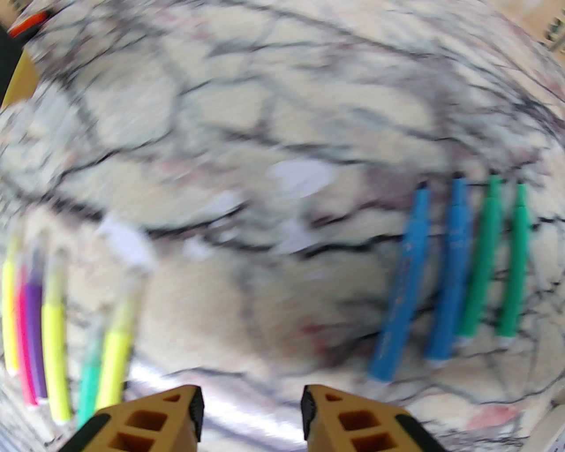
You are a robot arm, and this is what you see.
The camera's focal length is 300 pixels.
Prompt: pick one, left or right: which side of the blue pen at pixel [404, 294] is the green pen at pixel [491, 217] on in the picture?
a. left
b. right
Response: b

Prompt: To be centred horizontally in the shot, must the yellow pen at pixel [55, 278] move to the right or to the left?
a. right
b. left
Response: a

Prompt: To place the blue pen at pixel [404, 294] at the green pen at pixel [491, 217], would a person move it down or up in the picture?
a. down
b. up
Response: b

